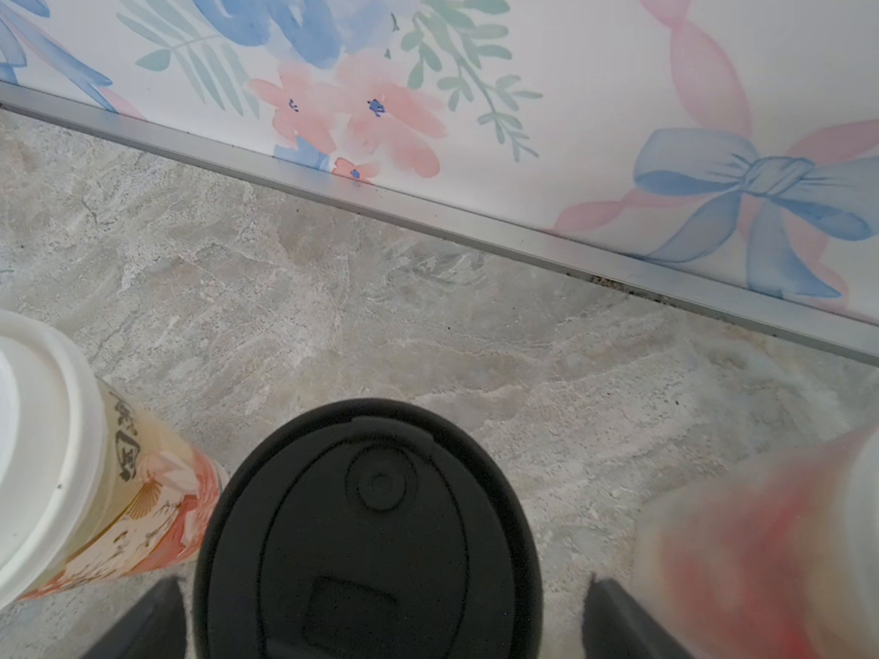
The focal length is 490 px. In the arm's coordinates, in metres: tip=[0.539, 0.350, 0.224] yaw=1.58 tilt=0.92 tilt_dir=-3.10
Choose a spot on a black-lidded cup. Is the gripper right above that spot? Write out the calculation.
Black-lidded cup: pixel (370, 495)
Going straight down, the gripper lands at: (401, 604)
Error right in the image ≈ -0.008 m
Error up in the image ≈ 0.021 m
Image right, in the arm's axes = (cos(yaw), sin(yaw)) = (cos(1.58), sin(1.58)) = (-0.009, 1.000)
Image up, in the arm's axes = (-sin(yaw), cos(yaw)) = (-1.000, -0.009)
Move = error right × image right + error up × image up = -0.008 × (-0.009, 1.000) + 0.021 × (-1.000, -0.009) = (-0.021, -0.008) m
New position = tip + move = (0.539, 0.350) + (-0.021, -0.008) = (0.518, 0.342) m
Length of the move = √((-0.021)² + (-0.008)²) = 0.022 m
Lined up (within 0.02 m)? 0.022 ≥ 0.02, so no
